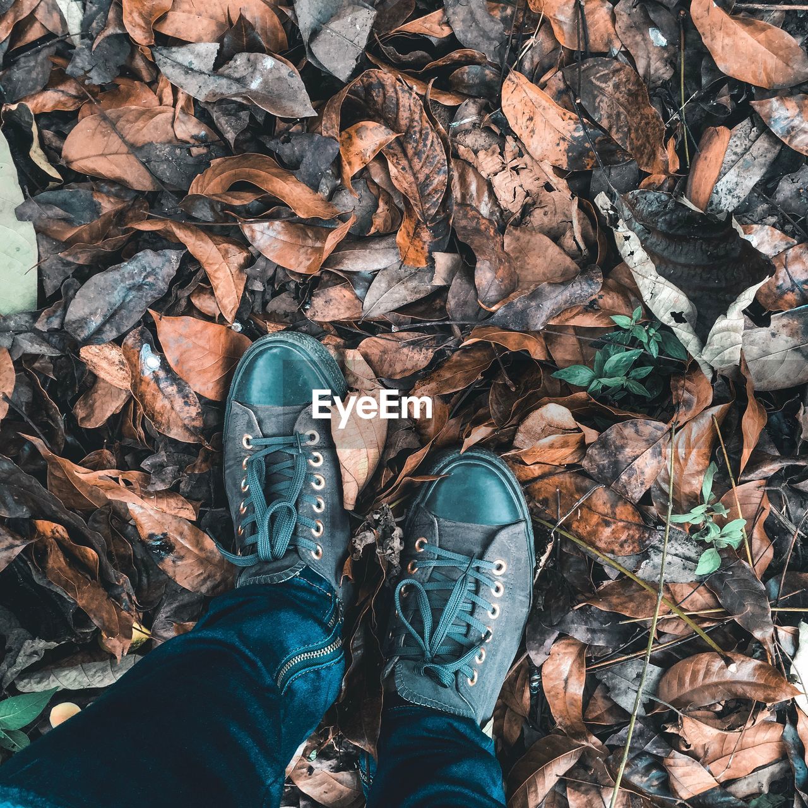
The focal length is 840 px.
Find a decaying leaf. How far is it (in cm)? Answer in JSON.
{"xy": [691, 273], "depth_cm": 64.7}
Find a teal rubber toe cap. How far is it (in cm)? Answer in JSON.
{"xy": [285, 372], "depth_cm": 70.3}
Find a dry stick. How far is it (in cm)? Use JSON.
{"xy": [636, 581], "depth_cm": 67.2}
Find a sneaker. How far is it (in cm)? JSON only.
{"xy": [461, 586], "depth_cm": 69.3}
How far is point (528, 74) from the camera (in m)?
0.664
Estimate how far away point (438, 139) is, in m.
0.651
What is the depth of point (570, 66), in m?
0.658
